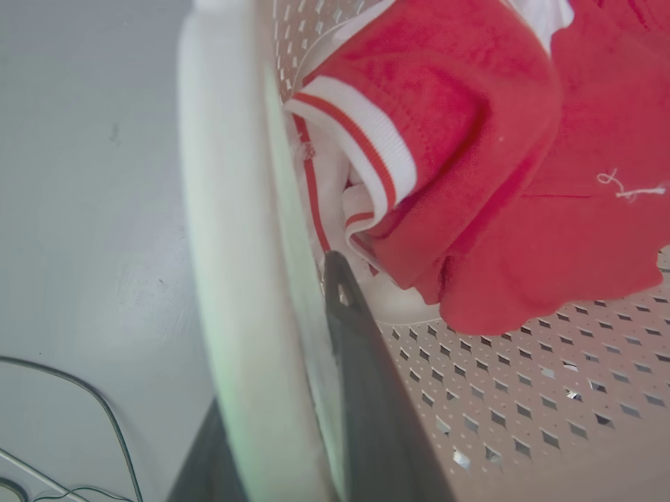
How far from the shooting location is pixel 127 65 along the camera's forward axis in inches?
13.63

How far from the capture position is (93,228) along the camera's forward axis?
0.384 metres

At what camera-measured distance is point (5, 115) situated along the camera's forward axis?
0.342 meters

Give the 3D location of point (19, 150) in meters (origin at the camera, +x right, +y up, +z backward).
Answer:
(-0.354, 0.113, -0.353)

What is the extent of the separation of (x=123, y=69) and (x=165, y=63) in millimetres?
46

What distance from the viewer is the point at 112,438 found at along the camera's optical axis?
16.89 inches

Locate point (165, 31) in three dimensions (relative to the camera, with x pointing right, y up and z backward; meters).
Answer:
(-0.182, 0.236, -0.343)

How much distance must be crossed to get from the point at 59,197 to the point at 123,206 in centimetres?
7.3

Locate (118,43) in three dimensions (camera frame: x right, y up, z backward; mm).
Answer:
(-232, 223, -340)

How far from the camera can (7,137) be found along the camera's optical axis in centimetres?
34.8

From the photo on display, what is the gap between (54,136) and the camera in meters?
0.353

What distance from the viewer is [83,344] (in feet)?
1.360

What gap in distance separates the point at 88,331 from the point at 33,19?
1.178 feet

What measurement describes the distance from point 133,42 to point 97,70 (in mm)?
50

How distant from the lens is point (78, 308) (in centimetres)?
40.5

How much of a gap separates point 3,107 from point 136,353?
0.317m

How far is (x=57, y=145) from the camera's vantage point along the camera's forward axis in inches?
14.02

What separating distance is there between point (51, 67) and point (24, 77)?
0.032 metres
